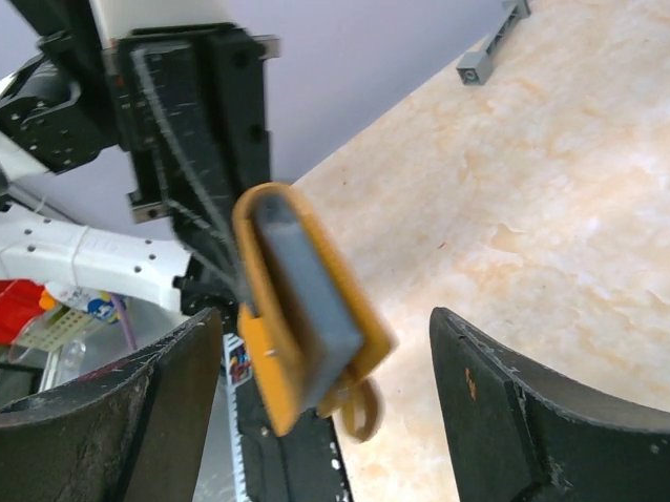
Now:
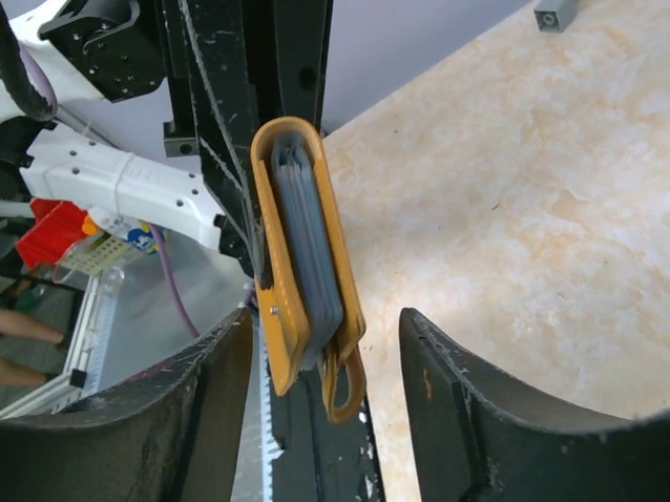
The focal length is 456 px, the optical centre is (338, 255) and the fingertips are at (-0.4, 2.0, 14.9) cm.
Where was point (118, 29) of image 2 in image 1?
[59, 108]
